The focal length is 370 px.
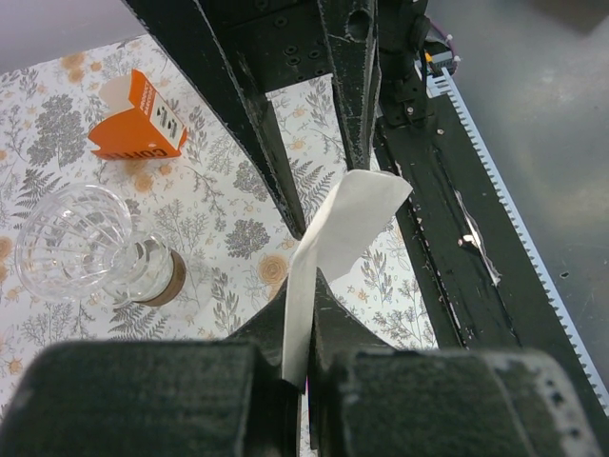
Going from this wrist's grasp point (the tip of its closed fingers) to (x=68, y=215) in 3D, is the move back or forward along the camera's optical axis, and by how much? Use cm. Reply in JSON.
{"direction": "forward", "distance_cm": 18.1}

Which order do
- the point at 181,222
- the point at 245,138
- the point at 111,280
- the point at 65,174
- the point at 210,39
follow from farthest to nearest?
the point at 65,174 → the point at 181,222 → the point at 111,280 → the point at 245,138 → the point at 210,39

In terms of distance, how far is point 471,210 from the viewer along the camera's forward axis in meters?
0.49

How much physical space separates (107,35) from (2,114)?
9.38 inches

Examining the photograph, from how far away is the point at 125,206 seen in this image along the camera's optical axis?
318 millimetres

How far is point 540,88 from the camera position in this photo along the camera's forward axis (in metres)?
0.54

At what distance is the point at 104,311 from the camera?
1.668ft

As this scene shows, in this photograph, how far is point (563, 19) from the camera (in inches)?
22.83

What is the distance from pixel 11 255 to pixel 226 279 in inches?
13.45

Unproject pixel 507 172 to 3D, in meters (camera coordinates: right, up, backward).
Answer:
(0.270, 0.078, -0.506)

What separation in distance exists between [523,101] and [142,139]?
0.55 meters

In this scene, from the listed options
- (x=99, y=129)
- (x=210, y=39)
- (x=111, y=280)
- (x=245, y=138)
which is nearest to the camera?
(x=210, y=39)

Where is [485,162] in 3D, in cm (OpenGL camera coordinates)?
(24.3, 9.3, -51.4)

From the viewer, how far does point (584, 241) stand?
46.3 centimetres

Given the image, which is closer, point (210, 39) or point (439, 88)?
point (210, 39)

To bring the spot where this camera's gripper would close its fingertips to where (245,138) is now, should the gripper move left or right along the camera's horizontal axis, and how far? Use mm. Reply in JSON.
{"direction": "left", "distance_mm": 23}

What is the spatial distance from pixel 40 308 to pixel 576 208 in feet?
2.43

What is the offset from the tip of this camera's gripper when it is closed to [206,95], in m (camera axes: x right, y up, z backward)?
(-0.035, 0.067, 0.018)

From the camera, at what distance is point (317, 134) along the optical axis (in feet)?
1.85

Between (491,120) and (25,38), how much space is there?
32.80 inches

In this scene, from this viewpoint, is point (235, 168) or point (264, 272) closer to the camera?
point (264, 272)

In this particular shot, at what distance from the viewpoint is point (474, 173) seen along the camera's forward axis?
508 mm

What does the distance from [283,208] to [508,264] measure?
1.321ft

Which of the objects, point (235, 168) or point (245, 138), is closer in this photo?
point (245, 138)

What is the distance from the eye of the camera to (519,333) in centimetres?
43.5

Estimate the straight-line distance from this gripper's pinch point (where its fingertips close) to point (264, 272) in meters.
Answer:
0.36

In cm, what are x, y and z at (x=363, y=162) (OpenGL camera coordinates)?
(2.1, 2.6, -14.6)
